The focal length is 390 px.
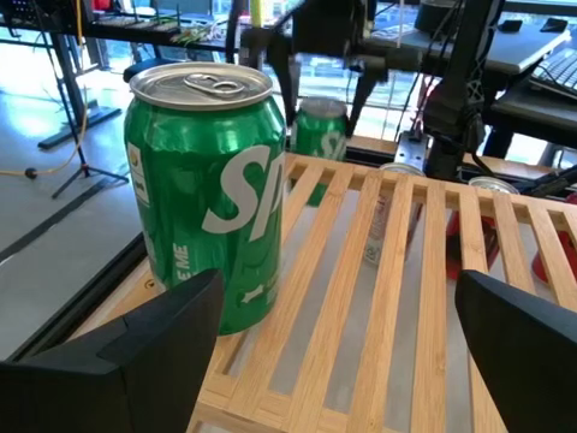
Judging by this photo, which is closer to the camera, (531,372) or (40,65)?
(531,372)

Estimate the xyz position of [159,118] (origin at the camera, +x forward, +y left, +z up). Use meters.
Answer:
(0.143, 0.047, 0.036)

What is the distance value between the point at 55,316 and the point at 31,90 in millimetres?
3666

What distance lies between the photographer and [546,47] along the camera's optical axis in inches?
40.04

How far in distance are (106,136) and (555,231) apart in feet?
9.74

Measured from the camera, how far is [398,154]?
0.72 meters

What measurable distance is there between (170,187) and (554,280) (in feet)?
0.82

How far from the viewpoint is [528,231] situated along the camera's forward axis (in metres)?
0.33

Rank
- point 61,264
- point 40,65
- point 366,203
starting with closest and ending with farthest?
point 366,203 < point 61,264 < point 40,65

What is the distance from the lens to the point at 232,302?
180 millimetres

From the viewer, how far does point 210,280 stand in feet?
0.31

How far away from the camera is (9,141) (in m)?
2.65

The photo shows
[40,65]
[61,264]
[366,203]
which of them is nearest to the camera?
[366,203]

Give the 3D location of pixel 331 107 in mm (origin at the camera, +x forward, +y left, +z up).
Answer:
(419, -46, 117)

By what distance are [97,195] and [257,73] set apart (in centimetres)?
225.6

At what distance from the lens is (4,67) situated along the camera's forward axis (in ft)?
11.97

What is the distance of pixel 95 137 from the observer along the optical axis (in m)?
2.76

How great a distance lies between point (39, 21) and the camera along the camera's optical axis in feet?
6.62

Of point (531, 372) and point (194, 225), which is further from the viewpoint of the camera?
point (194, 225)

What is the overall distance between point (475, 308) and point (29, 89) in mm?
4056

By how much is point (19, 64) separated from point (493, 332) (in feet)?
15.19

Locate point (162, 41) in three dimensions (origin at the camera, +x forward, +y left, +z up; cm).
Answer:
(198.1, 63.9, 89.0)

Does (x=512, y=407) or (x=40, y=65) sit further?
(x=40, y=65)
